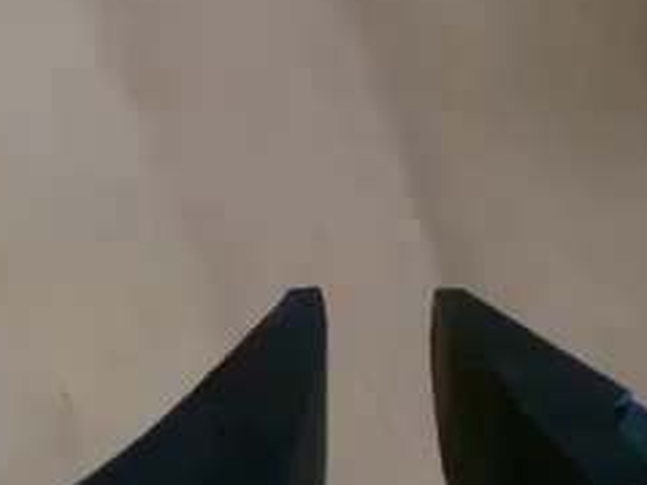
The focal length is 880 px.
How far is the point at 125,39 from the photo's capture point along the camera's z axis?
153 millimetres

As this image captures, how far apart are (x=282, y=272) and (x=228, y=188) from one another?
0.060 feet

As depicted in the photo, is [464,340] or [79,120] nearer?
[464,340]

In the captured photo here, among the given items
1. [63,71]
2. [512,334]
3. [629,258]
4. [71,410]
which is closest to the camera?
[512,334]

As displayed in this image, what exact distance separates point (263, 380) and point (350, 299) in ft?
0.267

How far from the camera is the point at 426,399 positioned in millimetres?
162

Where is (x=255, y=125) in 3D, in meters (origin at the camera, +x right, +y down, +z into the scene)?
(-0.012, -0.020, 0.151)

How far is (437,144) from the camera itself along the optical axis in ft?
0.459

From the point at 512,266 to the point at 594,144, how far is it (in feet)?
0.081

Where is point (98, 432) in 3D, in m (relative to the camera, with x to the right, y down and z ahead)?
(-0.051, 0.042, 0.199)

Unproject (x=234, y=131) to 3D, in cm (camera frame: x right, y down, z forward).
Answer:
(-1.6, -2.0, 15.3)

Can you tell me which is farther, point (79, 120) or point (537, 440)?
point (79, 120)

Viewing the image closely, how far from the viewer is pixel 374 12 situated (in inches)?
5.29

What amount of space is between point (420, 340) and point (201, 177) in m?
0.049

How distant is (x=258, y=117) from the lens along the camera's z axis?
0.492ft

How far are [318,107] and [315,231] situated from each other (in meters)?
0.023

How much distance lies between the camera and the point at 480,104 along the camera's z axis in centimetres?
13.4

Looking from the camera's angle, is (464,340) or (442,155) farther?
(442,155)

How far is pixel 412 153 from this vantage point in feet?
0.466

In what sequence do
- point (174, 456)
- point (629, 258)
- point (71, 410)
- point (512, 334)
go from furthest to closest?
1. point (71, 410)
2. point (629, 258)
3. point (512, 334)
4. point (174, 456)

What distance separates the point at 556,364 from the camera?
0.083 meters

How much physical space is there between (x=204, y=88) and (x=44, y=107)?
0.037 metres

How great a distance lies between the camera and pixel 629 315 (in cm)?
14.0
